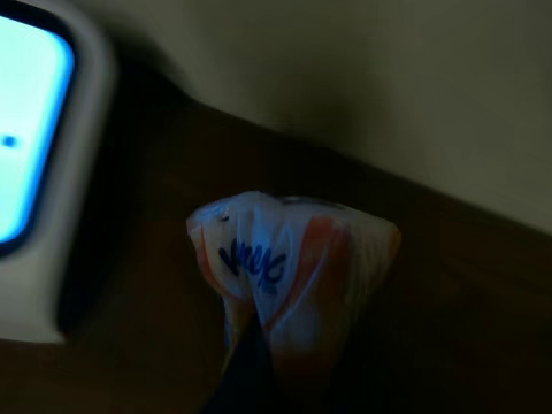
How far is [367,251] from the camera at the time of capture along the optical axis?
7.6cm

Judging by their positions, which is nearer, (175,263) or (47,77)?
(47,77)

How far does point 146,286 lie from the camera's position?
19.0cm

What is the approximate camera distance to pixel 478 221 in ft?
0.883

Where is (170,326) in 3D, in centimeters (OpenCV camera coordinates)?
(-5.2, 5.9, 18.8)

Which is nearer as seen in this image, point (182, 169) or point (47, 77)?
point (47, 77)

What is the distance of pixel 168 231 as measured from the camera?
0.664 ft

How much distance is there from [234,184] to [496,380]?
0.677 ft

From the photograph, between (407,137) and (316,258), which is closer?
(316,258)

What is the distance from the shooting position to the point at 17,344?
168 mm

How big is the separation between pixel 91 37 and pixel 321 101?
0.130 m

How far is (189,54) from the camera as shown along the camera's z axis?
21.0 centimetres

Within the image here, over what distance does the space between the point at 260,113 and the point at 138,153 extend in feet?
0.248

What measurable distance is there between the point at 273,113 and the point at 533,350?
0.237 metres

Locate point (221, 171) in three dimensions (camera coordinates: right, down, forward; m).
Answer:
(-0.032, -0.021, 0.223)

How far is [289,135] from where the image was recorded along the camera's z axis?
0.240 meters

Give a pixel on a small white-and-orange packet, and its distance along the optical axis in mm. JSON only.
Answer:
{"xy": [293, 267], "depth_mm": 73}

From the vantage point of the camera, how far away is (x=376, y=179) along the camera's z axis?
0.254 m
